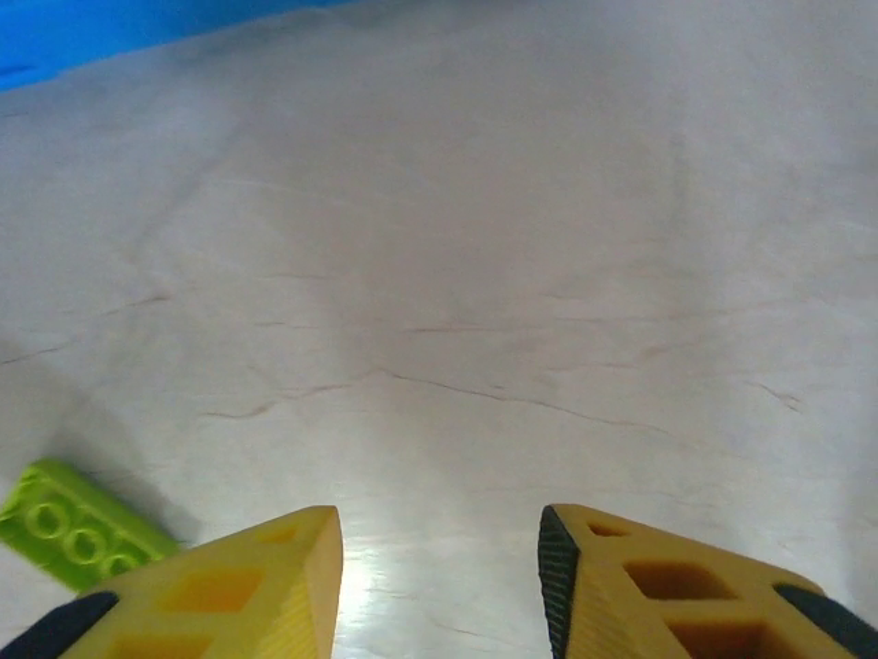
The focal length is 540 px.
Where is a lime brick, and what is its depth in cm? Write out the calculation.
Location: (72, 525)
Endpoints: (55, 577), (112, 494)
Apparent size = √((112 - 55)² + (577 - 494)²) = 101 px
Physical size ≈ 3.4 cm
Depth = focal length · physical size / apparent size = 540 · 3.4 / 101 = 18.2 cm
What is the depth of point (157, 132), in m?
0.187
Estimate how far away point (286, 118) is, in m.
0.184
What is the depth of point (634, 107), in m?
0.178
